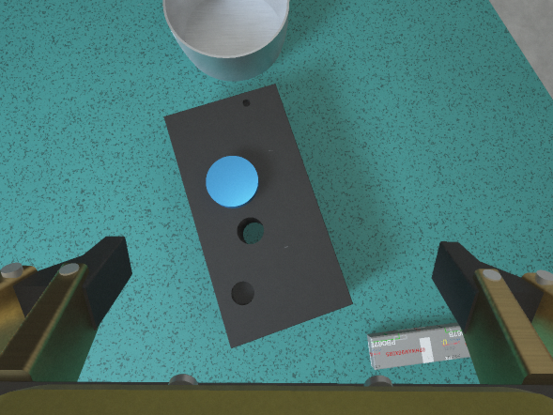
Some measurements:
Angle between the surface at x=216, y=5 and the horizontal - 0°
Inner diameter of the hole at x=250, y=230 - 1.8 centimeters
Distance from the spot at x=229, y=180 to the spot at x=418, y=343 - 18.1 centimeters
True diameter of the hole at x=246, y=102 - 0.6 centimeters
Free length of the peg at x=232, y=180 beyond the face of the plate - 0.9 centimeters
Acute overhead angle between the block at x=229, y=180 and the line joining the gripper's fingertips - 70°
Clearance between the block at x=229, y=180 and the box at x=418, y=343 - 3.2 centimeters
